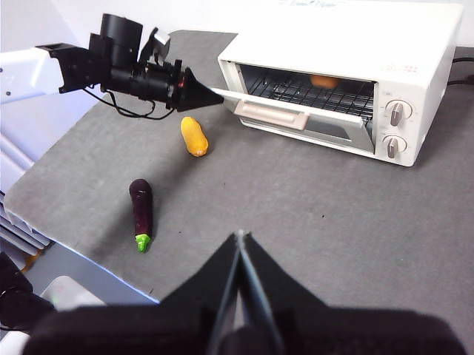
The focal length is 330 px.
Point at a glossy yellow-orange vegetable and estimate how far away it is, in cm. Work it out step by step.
Pixel: (195, 138)
Opposite edges: (183, 139), (202, 133)
Size in pixels = sqrt((202 - 183)**2 + (139 - 133)**2) = 20 px
Real size ~ 4.6 cm
Depth = focal length * real size / size in pixels = 330 * 4.6 / 20 = 75.9 cm
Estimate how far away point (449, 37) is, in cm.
49.2
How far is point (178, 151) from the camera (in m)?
0.792
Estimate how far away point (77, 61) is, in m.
0.492
